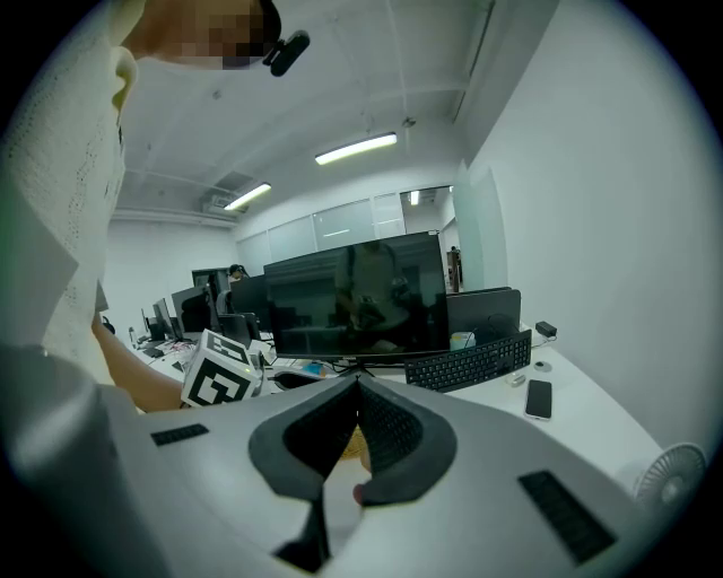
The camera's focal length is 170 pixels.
Please compute the straight-line distance between the point at 429,186 and the point at 228,301. [cm] 364.0
How far is the point at 429,186 from me, looking through this camera (cm)? 248.1
From where the camera stands, is the point at 487,394 or the point at 286,172 closer? point at 487,394
What's the depth of the point at 228,301 in this frame (cm)? 211.9
What depth would a depth sensor at the camera report for the point at 358,245 (cm)? 50.3
How far is the point at 373,255 from me, looking through this camera (cm)? 49.3
The point at 452,339 — depth (cm)? 48.9
Find the real distance, not the image one, between the point at 487,394 and the point at 452,339. [cm] 19.4
